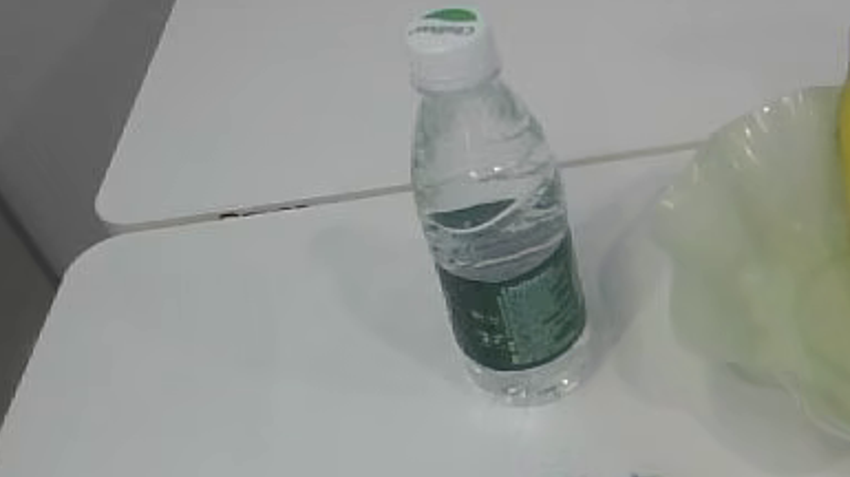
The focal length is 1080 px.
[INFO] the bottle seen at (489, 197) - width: 2 in
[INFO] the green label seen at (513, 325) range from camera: 17 in
